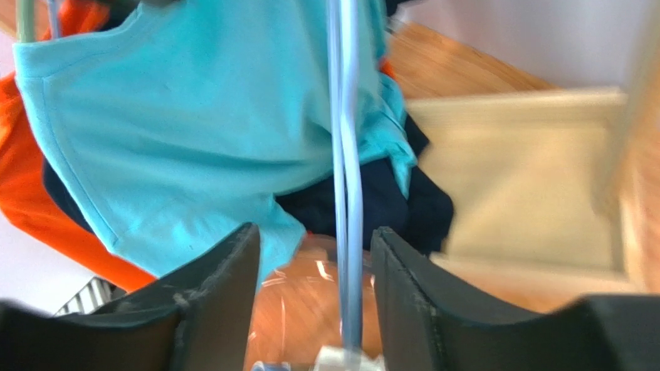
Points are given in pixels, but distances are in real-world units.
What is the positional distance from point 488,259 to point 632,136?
210 millimetres

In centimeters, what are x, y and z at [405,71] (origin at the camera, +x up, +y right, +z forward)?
(19.0, 12.5, 67.4)

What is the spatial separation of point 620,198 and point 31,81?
19.96 inches

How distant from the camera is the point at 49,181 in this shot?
0.28m

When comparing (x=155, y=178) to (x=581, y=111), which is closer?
(x=155, y=178)

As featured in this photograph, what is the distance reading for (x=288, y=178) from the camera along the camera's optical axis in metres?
0.44

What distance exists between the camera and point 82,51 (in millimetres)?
223

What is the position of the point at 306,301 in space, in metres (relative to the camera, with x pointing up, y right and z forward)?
(-0.160, -0.033, 0.557)

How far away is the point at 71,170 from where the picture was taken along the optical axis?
24.9cm

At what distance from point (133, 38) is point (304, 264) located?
1.300 ft

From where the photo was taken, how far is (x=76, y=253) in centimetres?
39.2

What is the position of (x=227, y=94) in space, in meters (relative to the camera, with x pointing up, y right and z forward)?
(0.066, -0.074, 0.290)

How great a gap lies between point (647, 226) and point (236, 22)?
1.537 ft

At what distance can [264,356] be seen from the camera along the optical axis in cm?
54.3

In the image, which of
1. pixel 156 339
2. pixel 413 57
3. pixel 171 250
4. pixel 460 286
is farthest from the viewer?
pixel 413 57

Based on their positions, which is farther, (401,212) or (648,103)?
(401,212)

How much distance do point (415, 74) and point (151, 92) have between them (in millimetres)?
493

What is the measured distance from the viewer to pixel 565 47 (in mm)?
501

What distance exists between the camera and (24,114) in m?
0.31

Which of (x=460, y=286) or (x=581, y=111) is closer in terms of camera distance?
(x=460, y=286)

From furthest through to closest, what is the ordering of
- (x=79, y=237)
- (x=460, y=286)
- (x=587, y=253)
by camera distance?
(x=587, y=253), (x=79, y=237), (x=460, y=286)

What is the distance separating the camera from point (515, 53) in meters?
0.58

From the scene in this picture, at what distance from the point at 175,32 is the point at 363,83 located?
0.757 feet
